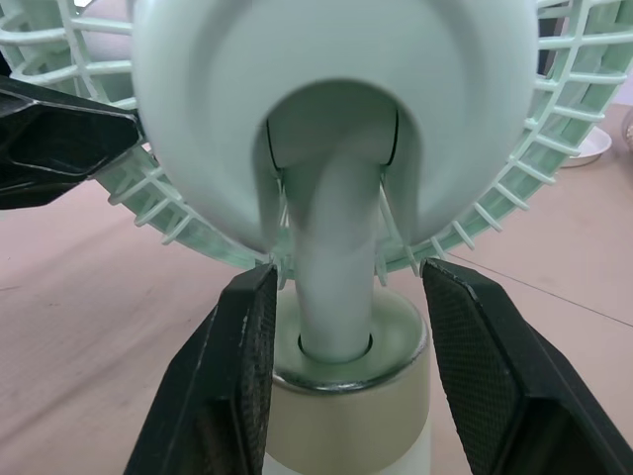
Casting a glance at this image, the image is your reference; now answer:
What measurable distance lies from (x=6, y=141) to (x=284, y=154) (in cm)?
5.6

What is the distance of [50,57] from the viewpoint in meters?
0.09

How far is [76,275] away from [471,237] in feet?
1.01

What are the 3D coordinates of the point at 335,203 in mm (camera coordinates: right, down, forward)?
(3, -7, 77)

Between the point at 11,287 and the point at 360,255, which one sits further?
the point at 11,287

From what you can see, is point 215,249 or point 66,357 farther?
point 66,357

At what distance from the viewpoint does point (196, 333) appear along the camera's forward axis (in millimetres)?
68

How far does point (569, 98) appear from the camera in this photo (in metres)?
0.09

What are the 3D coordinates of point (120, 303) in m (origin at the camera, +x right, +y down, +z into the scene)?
(-0.143, 0.045, 0.276)

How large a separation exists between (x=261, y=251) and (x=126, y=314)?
0.786 feet

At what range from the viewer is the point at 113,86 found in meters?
0.09

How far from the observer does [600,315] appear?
0.22m

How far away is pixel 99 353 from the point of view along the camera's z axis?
241 mm

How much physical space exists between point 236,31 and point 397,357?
3.45 inches

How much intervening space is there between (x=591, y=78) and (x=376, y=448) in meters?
0.11

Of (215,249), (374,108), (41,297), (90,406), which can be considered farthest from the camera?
(41,297)

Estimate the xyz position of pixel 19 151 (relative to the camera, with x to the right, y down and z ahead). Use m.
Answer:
(-0.060, -0.018, 0.077)

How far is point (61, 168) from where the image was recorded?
82 millimetres

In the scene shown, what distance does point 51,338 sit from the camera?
0.26 meters

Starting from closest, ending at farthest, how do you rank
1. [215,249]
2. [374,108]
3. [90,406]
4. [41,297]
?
1. [374,108]
2. [215,249]
3. [90,406]
4. [41,297]

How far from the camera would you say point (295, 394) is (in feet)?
0.33

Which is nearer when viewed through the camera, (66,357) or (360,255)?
(360,255)

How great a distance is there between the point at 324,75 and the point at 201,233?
0.225 feet
